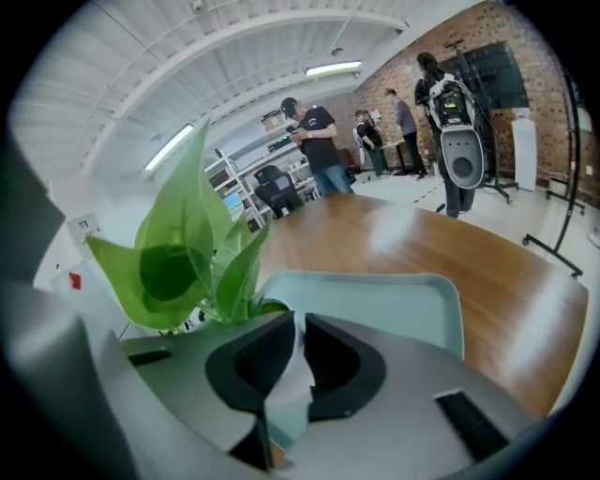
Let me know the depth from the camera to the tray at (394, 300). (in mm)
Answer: 163 mm
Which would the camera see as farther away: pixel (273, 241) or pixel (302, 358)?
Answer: pixel (273, 241)
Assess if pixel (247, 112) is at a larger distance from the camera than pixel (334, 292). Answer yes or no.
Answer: yes
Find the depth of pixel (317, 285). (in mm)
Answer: 258 mm
